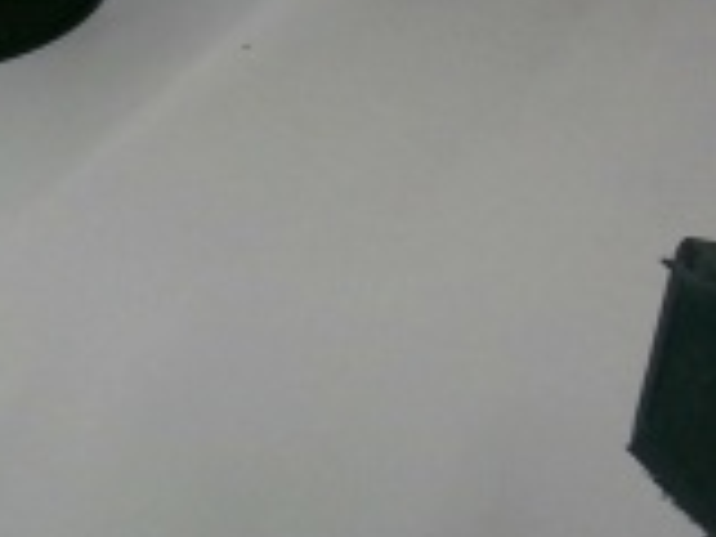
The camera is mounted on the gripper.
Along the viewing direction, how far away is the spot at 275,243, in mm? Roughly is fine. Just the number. 207
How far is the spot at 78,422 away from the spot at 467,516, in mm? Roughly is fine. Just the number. 69
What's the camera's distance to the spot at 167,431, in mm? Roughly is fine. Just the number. 169
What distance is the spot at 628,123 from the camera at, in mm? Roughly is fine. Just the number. 238
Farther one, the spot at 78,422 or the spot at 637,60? spot at 637,60
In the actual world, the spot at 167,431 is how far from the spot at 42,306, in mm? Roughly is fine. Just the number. 45
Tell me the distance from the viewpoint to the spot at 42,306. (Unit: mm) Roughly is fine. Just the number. 193
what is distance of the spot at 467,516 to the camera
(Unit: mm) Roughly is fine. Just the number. 158
